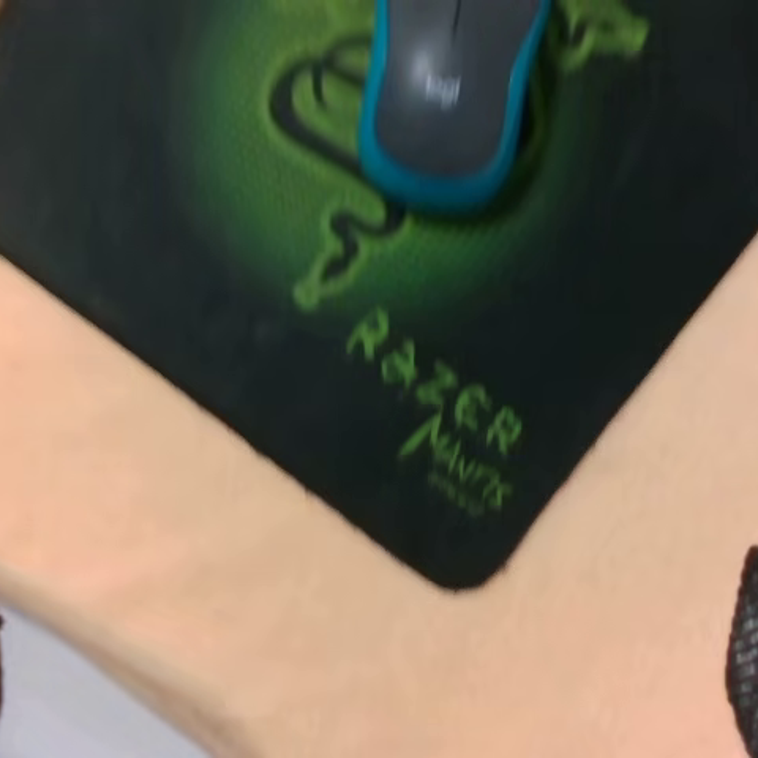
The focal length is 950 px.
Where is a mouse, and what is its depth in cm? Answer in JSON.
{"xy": [450, 62], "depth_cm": 30.8}
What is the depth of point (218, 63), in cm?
35.2
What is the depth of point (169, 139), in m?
0.36
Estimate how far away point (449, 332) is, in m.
0.35
